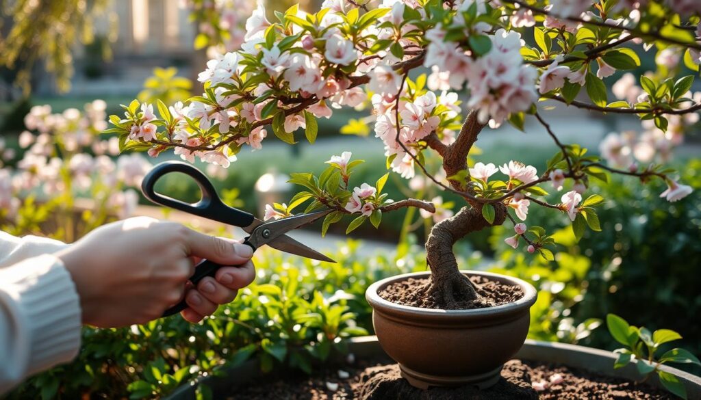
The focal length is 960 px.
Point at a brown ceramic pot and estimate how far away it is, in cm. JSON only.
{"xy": [450, 336], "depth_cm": 88.9}
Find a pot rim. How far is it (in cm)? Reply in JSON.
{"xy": [450, 313], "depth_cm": 87.7}
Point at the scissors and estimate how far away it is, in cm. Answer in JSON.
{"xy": [229, 217], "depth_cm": 87.3}
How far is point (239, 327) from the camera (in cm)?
113.0
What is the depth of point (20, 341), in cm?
69.6
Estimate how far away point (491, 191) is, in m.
0.885
